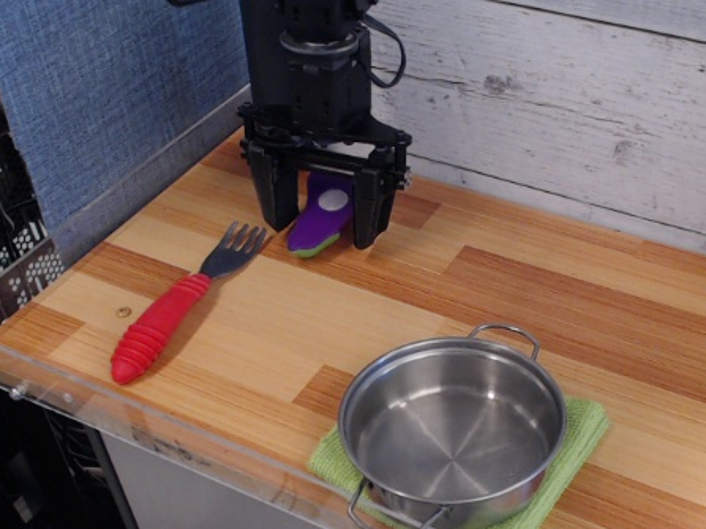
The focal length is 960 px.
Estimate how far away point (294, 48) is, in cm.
47.7
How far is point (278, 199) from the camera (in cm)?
54.8
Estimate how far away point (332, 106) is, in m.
0.495
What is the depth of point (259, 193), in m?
0.543
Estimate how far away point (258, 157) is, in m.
0.527
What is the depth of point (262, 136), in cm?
52.9
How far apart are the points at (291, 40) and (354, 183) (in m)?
0.079
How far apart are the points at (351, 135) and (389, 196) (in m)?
0.046
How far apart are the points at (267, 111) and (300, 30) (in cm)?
6.2
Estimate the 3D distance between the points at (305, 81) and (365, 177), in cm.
5.7
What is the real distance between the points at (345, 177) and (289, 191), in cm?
4.9
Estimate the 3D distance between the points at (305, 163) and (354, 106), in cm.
4.1
